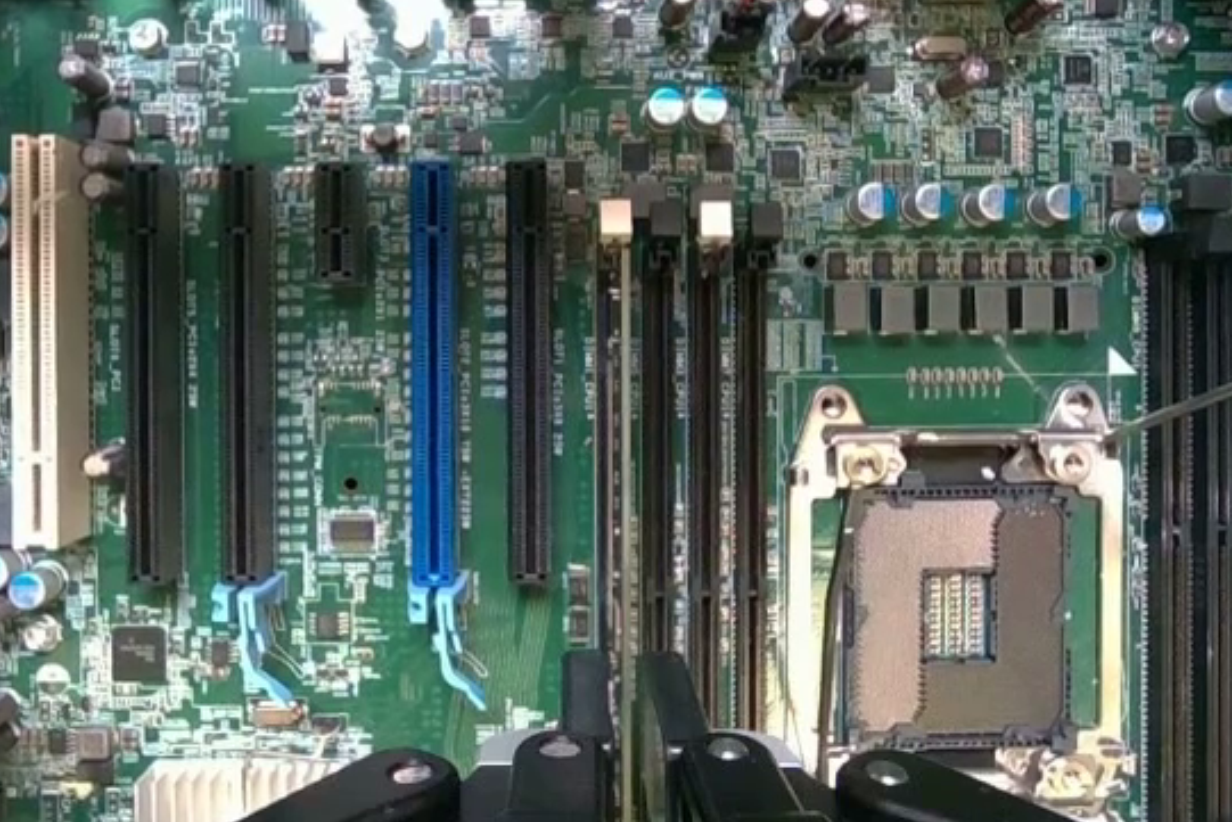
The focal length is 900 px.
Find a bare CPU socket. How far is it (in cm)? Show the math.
Position in the image: (959, 609)
Edges: (956, 490), (956, 745)
Apparent size = 745 - 490 = 255 px
Physical size ≈ 5.7 cm
Distance = focal length * physical size / apparent size = 900 * 5.7 / 255 = 20.1 cm
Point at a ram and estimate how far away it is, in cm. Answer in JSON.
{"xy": [616, 470], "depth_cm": 19.8}
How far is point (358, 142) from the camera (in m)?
0.20
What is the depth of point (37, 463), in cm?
18.4
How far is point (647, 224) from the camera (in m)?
0.20
